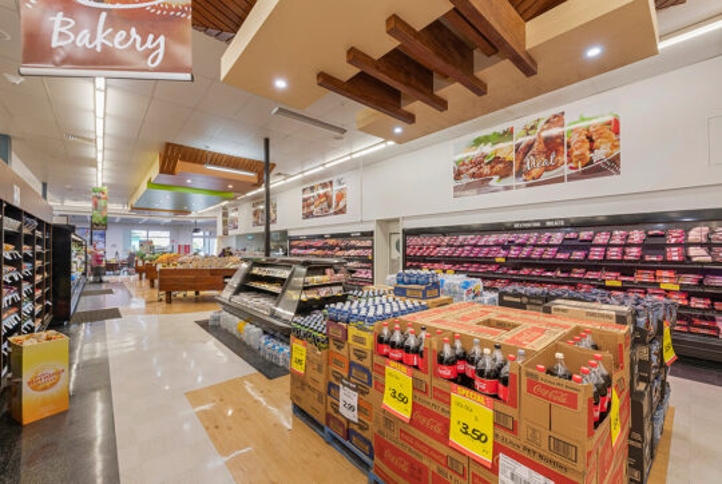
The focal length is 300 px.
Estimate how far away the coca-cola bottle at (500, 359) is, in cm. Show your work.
Endpoints: (495, 344), (500, 371)
True size ≈ 13.7 cm
Size in the image = √((500 − 495)² + (371 − 344)²) = 27 px
Depth = focal length × true size ÷ size in the image = 300 × 13.7 ÷ 27 = 152.2 cm
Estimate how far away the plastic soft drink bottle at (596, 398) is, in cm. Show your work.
Endpoints: (582, 366), (597, 426)
True size ≈ 27.4 cm
Size in the image = √((597 − 582)² + (426 − 366)²) = 62 px
Depth = focal length × true size ÷ size in the image = 300 × 27.4 ÷ 62 = 132.6 cm
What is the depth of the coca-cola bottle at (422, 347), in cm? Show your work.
Endpoints: (422, 326), (420, 367)
True size ≈ 25.0 cm
Size in the image = √((422 − 420)² + (367 − 326)²) = 41 px
Depth = focal length × true size ÷ size in the image = 300 × 25.0 ÷ 41 = 182.9 cm
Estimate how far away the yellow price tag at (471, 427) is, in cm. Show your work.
Endpoints: (454, 386), (489, 468)
True size ≈ 42.8 cm
Size in the image = √((489 − 454)² + (468 − 386)²) = 89 px
Depth = focal length × true size ÷ size in the image = 300 × 42.8 ÷ 89 = 144.3 cm
